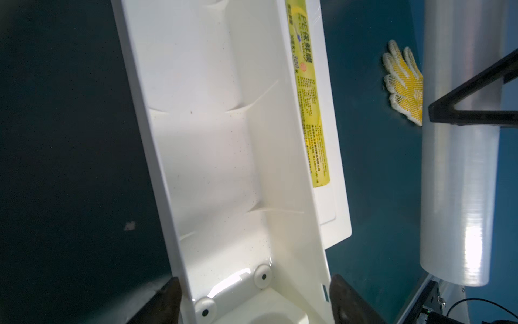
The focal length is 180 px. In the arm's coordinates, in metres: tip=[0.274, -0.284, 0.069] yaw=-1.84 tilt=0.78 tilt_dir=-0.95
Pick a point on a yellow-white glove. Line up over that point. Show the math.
Yellow-white glove: pixel (403, 81)
Where the gripper would land: (216, 245)
Gap right in the image: about 0.362 m
Gap up in the image: about 0.237 m
Image right, in the arm's axes = (cos(yaw), sin(yaw)) = (cos(-1.84), sin(-1.84)) = (-0.266, -0.964)
Image up, in the arm's axes = (-sin(yaw), cos(yaw)) = (0.964, -0.266)
Move = gap right * image right + gap up * image up = 0.362 * (-0.266, -0.964) + 0.237 * (0.964, -0.266) = (0.132, -0.412) m
Target = tip + move = (0.274, -0.284) + (0.132, -0.412) = (0.406, -0.696) m
Length of the move = sqrt(0.132^2 + (-0.412)^2) = 0.433 m
Lined up already (within 0.02 m)? 0.433 >= 0.02, so no
